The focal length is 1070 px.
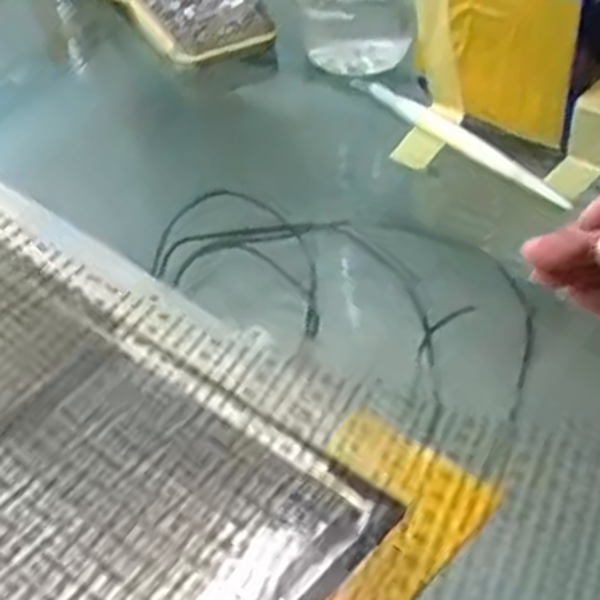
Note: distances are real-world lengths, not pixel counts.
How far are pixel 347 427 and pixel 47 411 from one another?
0.375ft

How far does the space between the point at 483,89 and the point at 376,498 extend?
262 mm

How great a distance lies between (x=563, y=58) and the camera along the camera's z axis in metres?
0.502

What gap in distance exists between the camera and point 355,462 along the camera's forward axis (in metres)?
0.384

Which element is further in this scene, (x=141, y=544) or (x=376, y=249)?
(x=376, y=249)

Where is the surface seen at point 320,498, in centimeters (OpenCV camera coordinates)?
(0.7, 6.9, 37.0)

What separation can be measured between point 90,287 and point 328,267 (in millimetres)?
291

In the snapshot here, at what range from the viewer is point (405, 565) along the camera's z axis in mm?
348

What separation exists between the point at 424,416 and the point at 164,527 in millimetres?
323

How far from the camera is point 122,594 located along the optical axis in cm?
35.0

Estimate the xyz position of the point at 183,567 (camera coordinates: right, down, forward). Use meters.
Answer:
(-0.039, 0.089, 0.351)

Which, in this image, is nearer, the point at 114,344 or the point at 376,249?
the point at 114,344

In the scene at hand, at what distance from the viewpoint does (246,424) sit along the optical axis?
40.0 cm

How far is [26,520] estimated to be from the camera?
1.226 ft

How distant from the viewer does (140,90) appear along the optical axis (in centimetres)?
90.5

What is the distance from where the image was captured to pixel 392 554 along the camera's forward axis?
350 millimetres

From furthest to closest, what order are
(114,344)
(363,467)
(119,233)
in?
1. (119,233)
2. (114,344)
3. (363,467)

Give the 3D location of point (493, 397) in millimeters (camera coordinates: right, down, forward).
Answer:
(121, 61, 664)

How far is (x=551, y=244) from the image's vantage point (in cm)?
40.7

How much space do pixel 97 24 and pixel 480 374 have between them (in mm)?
433

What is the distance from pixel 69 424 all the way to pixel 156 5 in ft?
1.089

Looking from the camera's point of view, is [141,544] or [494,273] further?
[494,273]

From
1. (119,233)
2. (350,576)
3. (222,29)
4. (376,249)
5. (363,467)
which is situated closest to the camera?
(350,576)
